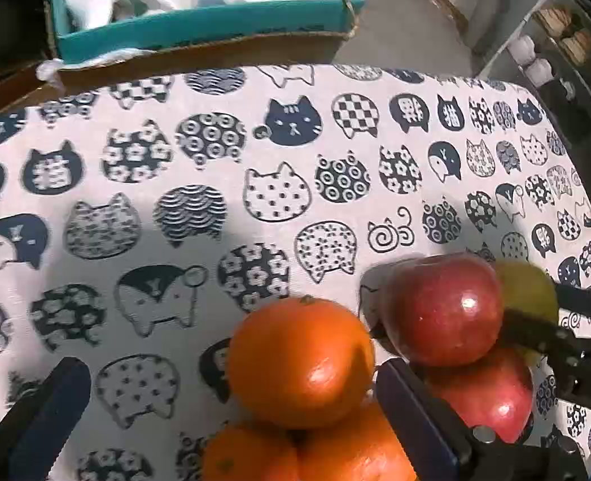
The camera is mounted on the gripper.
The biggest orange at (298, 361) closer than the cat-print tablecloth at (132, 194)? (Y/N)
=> Y
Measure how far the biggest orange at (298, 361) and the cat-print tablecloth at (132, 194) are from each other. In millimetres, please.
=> 127 mm
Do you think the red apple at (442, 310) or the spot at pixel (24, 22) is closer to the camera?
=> the red apple at (442, 310)
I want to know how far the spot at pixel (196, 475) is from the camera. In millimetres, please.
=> 142 mm
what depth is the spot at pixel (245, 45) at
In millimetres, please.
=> 341 mm
